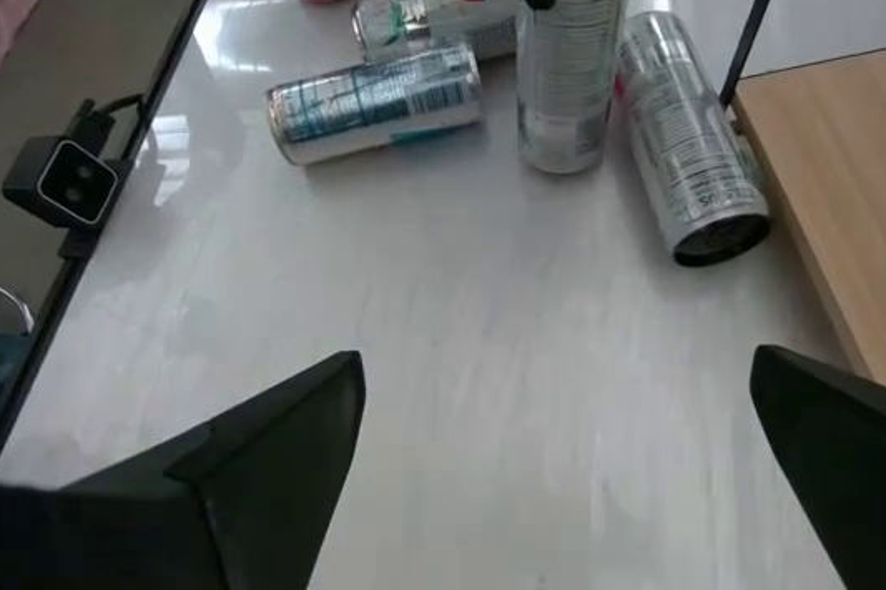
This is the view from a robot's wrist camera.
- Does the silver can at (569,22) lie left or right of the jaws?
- right
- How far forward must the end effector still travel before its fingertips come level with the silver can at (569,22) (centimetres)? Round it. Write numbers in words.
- twenty centimetres
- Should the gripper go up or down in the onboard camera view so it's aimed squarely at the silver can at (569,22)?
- up
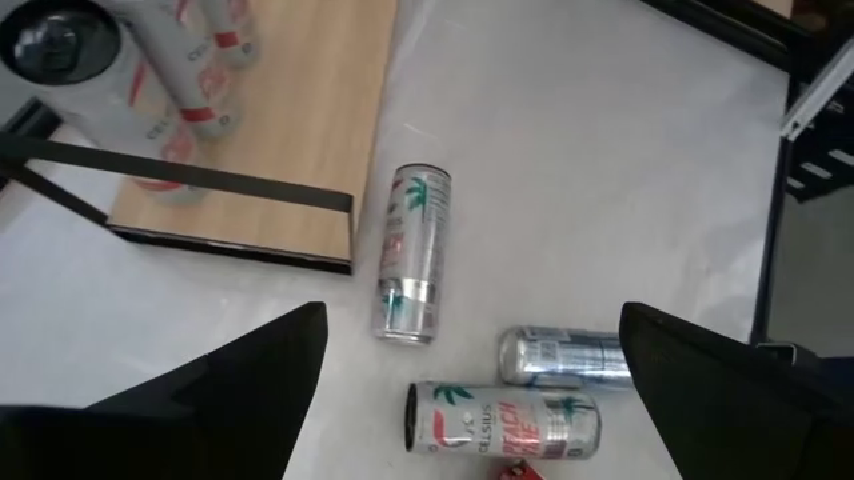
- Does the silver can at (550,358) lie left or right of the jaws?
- right
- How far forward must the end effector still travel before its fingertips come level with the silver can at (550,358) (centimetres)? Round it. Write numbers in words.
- twenty-one centimetres
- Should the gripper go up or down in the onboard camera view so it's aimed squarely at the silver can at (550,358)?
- down
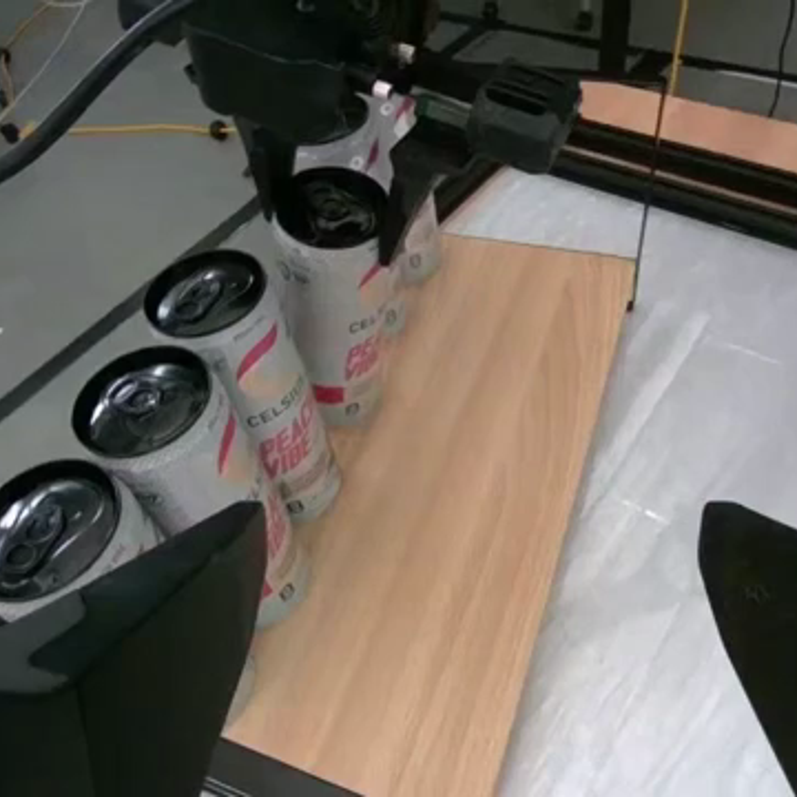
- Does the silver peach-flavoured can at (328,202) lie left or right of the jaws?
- left
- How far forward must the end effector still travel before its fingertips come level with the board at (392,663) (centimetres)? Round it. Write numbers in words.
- nineteen centimetres
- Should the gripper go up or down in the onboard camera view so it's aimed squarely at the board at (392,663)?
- down
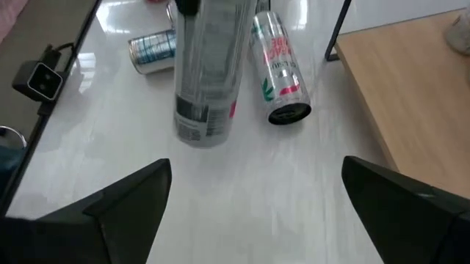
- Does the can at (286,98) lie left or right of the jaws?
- right
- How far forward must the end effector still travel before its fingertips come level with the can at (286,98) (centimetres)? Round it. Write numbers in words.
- eighteen centimetres
